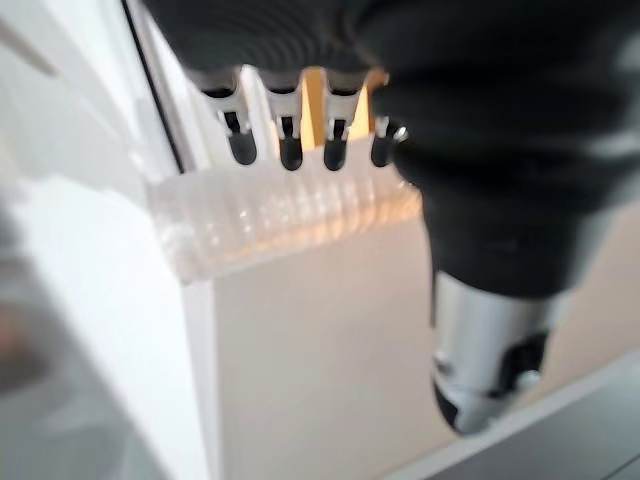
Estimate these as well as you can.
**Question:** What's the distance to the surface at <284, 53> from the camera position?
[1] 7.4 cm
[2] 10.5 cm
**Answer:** [1] 7.4 cm

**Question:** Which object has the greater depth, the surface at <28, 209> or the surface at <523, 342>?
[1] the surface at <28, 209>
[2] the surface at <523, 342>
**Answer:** [1] the surface at <28, 209>

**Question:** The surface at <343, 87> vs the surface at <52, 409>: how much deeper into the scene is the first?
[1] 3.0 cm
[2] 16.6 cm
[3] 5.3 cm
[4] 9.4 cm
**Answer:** [3] 5.3 cm

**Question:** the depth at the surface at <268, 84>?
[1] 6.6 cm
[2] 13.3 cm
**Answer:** [2] 13.3 cm

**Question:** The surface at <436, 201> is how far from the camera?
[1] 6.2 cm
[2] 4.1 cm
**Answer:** [1] 6.2 cm

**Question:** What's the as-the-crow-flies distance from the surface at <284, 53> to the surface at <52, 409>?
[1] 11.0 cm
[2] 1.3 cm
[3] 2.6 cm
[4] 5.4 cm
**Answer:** [1] 11.0 cm

